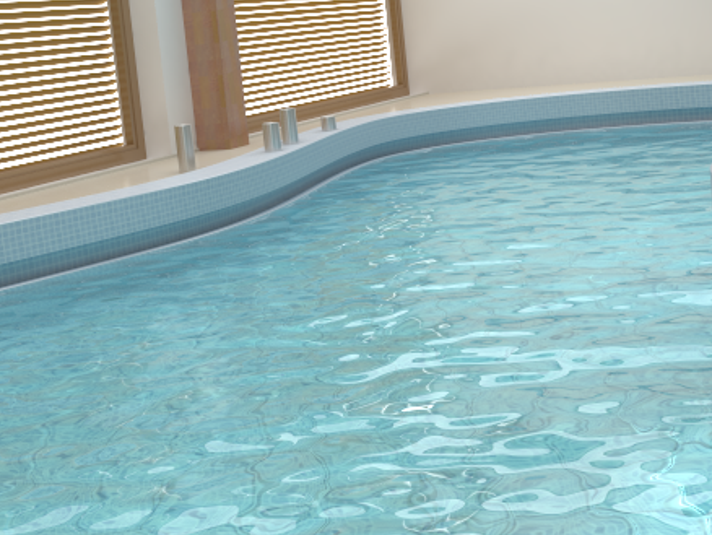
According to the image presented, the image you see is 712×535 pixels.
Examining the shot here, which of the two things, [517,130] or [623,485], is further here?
[517,130]

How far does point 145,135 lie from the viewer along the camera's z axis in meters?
11.3

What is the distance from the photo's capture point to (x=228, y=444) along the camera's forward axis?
4.41 meters

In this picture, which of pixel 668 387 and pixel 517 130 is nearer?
pixel 668 387

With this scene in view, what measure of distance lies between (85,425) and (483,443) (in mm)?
1410

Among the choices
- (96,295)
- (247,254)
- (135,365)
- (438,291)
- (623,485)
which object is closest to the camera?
(623,485)

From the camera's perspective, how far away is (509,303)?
5910 mm

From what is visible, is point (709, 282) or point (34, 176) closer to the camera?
point (709, 282)

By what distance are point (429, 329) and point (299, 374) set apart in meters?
0.68

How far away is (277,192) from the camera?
9.86 meters

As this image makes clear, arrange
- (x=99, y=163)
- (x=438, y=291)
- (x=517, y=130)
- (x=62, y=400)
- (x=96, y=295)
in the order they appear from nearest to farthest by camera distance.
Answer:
(x=62, y=400) → (x=438, y=291) → (x=96, y=295) → (x=99, y=163) → (x=517, y=130)

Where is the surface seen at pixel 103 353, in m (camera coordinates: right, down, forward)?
(-0.98, 0.33, 5.84)

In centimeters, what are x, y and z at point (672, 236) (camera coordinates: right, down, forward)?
(155, -15, 700)

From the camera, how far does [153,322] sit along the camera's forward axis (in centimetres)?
633

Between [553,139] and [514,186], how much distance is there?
290 cm

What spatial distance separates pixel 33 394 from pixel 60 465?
0.96 meters

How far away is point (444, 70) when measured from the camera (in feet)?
51.9

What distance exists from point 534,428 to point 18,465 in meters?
1.53

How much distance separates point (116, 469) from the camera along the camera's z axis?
4.31m

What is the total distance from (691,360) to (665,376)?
0.20 metres

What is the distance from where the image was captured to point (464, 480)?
3.83 meters

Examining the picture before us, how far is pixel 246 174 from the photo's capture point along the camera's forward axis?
911 centimetres

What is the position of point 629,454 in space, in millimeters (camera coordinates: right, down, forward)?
(733, 501, 3864)
